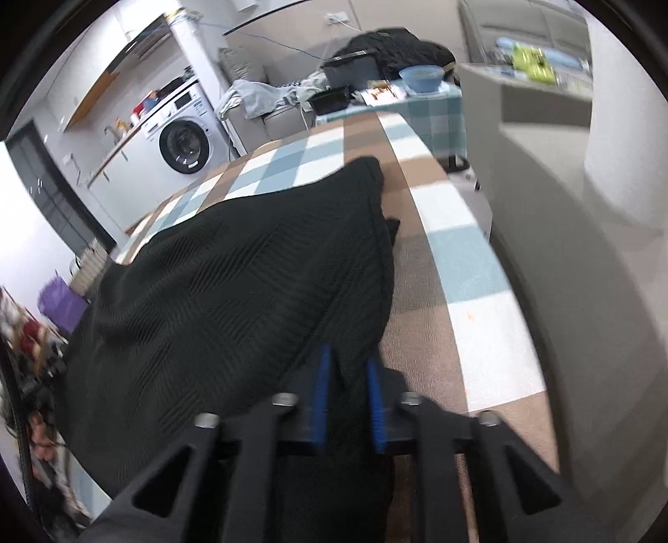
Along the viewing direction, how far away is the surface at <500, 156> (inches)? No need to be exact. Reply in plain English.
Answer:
The surface at <500, 156> sits 7 in from the camera.
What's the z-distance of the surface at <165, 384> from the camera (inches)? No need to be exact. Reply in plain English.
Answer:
The estimated depth of the surface at <165, 384> from the camera is 6 in.
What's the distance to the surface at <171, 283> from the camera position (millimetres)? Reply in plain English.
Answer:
The surface at <171, 283> sits 219 mm from the camera.
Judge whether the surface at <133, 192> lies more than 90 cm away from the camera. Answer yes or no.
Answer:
Yes
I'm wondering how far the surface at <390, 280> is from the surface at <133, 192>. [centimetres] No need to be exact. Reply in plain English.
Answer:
The segment joining the surface at <133, 192> and the surface at <390, 280> has a length of 287 cm.
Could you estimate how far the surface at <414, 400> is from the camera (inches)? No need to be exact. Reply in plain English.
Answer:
Measured from the camera, the surface at <414, 400> is 3 in away.
